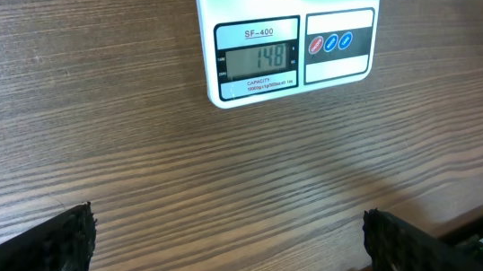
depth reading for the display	21 cm.
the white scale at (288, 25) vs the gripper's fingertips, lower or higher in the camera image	Higher.
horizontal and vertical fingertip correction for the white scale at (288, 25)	Right: 4 cm, up: 4 cm.
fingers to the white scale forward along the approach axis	15 cm.
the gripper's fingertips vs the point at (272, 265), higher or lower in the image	Higher.
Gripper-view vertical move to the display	Up.
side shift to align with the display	Right: 1 cm.
